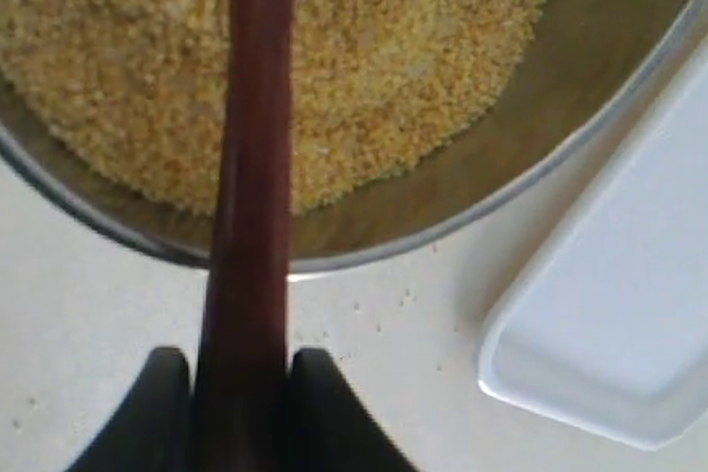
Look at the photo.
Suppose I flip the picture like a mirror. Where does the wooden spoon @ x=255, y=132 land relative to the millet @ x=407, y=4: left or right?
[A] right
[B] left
[A]
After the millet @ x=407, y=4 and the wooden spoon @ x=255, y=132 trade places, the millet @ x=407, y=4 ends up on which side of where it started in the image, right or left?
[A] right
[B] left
[B]
